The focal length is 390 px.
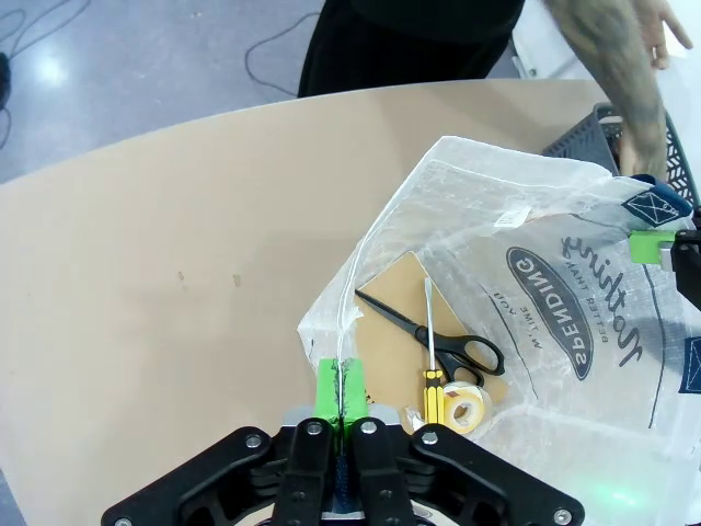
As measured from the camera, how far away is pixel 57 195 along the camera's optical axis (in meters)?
0.361

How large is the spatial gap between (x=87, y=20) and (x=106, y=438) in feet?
6.702

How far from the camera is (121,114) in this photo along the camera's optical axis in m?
1.287

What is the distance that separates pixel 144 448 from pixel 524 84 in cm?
71.4

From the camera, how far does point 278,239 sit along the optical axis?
0.418 m

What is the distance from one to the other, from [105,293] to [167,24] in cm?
167.3

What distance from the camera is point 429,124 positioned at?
18.87 inches

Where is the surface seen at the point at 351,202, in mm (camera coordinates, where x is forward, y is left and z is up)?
(442, 9, 93)

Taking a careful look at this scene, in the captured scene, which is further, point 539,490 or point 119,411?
point 119,411

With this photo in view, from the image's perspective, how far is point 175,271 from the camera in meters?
0.388

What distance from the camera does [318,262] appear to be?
1.393 ft

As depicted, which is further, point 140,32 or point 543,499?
point 140,32

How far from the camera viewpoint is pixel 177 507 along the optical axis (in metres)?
0.073

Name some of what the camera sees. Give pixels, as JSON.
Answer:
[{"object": "yellow-handled screwdriver", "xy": [435, 384]}, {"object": "tape roll", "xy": [466, 411]}]

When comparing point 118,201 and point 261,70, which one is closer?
point 118,201

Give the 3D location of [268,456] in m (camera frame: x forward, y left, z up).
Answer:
(0.099, 0.025, -0.047)

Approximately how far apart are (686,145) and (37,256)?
173.1 cm

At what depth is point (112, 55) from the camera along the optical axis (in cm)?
130.8
